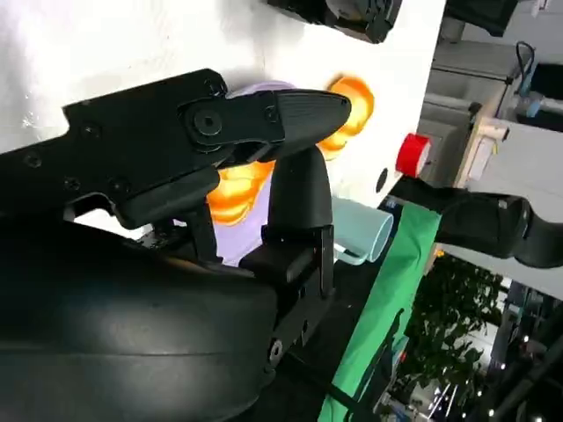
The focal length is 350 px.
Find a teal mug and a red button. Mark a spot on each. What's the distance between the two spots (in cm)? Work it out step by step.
Teal mug: pixel (361, 232), depth ≈ 50.2 cm
Red button: pixel (413, 156), depth ≈ 75.8 cm
Gap in the image plane ≈ 23.3 cm
Depth gap = 75.8 - 50.2 = 25.6 cm
Total distance = sqrt(gap in the image plane^2 + depth gap^2) = sqrt(23.3^2 + 25.6^2) = 34.6 cm
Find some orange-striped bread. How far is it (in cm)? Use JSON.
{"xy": [230, 196], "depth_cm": 27.2}
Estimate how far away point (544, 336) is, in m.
4.113
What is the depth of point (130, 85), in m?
0.203
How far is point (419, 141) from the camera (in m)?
0.760
